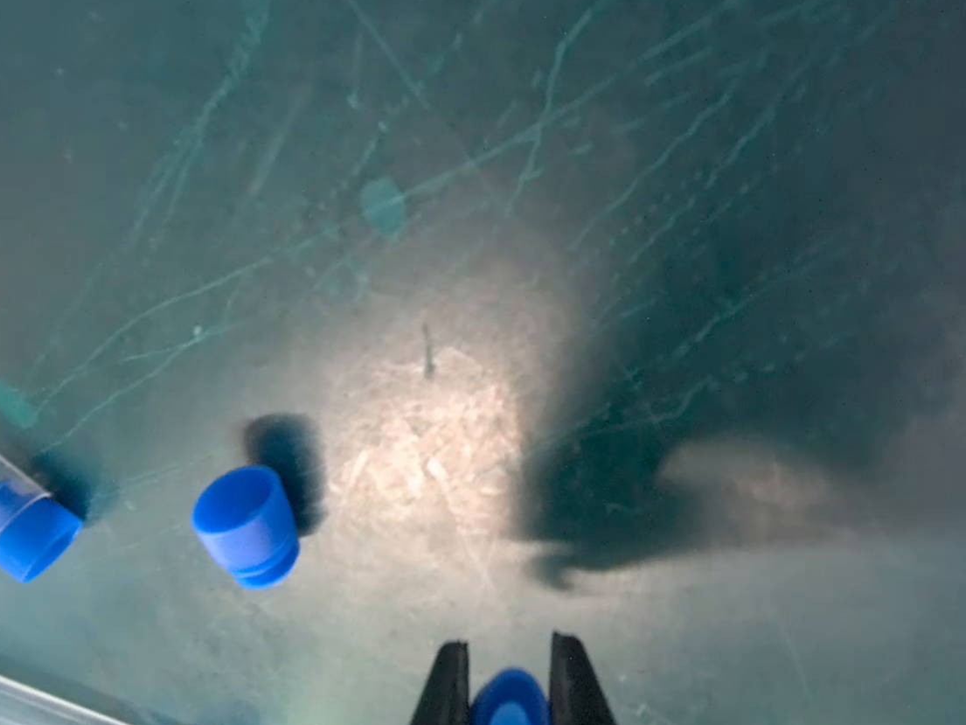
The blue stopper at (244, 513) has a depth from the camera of 10 cm.
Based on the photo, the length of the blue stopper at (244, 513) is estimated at 2 cm.
